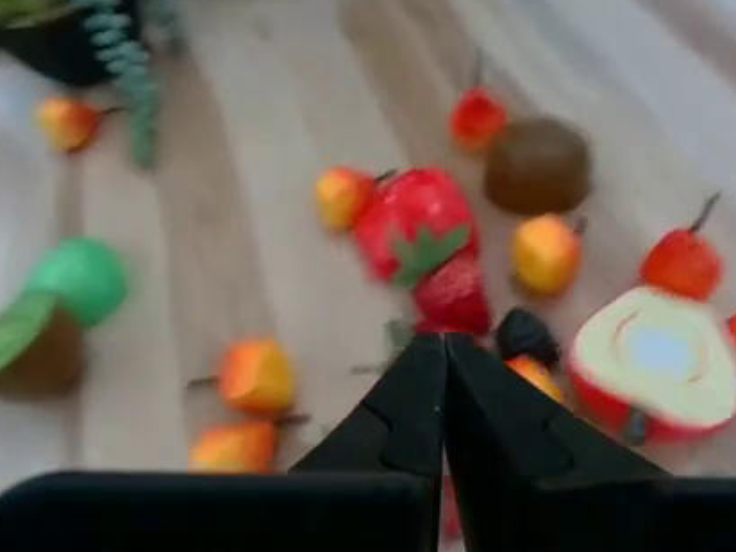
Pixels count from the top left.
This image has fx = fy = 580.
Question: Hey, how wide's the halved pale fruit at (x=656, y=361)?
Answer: 5.7 cm

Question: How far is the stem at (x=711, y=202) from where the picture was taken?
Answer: 26.4 cm

